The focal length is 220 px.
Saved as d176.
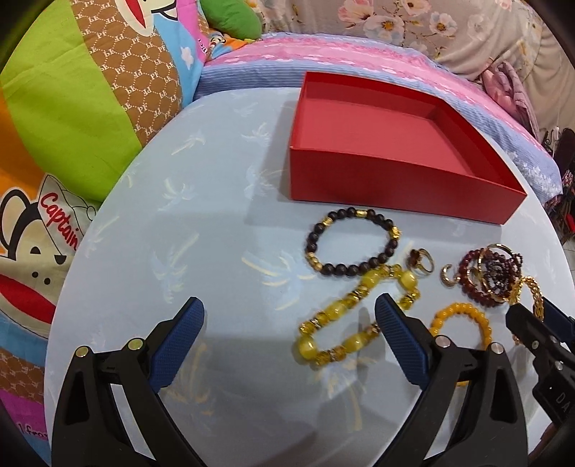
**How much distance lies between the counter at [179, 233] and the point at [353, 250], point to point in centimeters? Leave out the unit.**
13.1

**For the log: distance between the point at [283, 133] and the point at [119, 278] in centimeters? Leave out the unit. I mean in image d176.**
22.7

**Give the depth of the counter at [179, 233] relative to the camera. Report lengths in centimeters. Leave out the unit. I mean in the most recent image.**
15.9

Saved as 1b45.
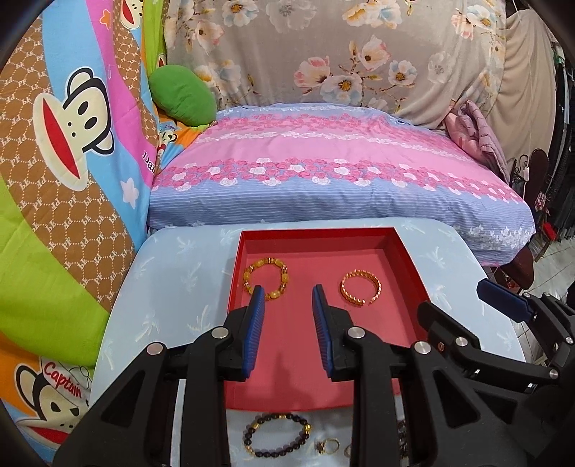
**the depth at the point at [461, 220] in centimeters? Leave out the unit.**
43.7

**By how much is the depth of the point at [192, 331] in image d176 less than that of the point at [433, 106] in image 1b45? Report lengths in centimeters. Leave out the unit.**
75.4

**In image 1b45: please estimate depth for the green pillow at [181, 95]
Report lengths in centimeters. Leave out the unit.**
62.9

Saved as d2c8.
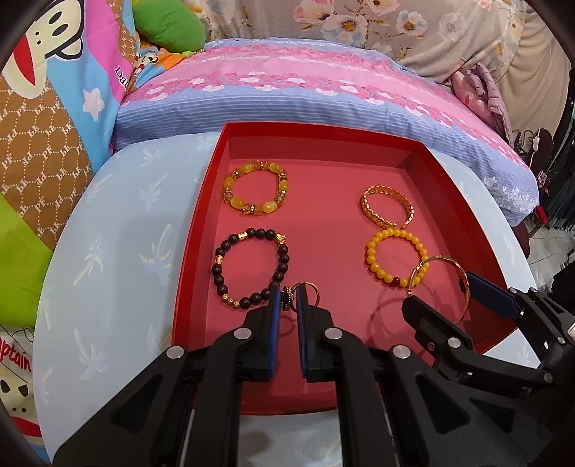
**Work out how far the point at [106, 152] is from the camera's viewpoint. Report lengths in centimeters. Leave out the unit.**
26.1

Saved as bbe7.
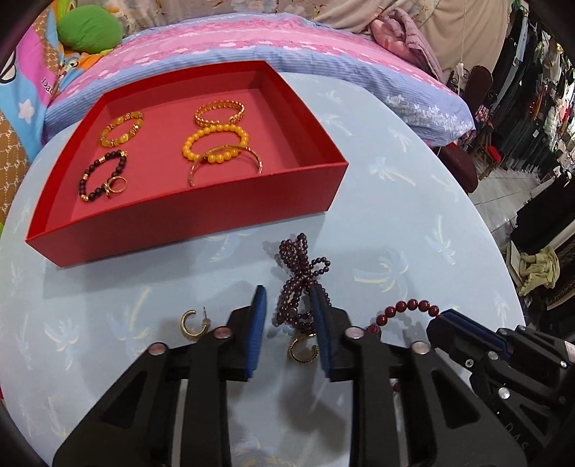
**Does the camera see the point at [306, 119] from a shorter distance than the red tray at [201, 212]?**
No.

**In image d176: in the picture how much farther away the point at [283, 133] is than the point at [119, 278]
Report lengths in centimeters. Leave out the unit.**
10.7

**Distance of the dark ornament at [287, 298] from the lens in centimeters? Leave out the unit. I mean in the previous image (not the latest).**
14.2

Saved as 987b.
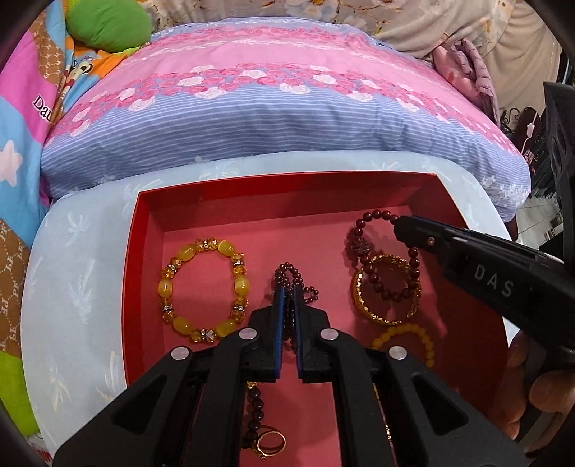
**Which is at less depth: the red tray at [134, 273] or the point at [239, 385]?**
point at [239, 385]

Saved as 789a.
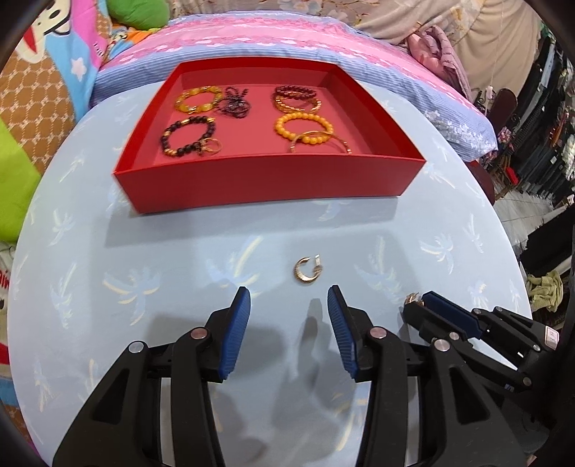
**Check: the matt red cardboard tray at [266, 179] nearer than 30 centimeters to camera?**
Yes.

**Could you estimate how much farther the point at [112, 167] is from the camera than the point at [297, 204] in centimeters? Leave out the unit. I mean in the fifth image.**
3.8

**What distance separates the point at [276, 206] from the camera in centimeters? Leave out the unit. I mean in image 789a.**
17.3

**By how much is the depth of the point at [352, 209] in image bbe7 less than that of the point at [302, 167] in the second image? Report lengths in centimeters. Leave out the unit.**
32.7

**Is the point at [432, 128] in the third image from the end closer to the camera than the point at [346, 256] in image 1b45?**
No.

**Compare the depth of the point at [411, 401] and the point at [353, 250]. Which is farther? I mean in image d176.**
point at [353, 250]

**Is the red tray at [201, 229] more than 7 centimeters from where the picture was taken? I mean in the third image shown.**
Yes.

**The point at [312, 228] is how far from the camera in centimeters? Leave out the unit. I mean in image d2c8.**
19.3

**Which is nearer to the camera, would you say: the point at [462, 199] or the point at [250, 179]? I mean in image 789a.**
point at [250, 179]

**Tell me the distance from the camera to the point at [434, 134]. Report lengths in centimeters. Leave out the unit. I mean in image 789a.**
30.4

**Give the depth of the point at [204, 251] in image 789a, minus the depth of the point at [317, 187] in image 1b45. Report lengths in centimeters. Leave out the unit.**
-29.3

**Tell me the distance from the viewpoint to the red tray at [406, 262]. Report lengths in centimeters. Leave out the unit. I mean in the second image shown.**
28.3

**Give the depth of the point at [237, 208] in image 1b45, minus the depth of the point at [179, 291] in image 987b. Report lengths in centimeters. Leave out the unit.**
29.7

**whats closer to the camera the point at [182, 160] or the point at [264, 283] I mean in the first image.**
point at [264, 283]

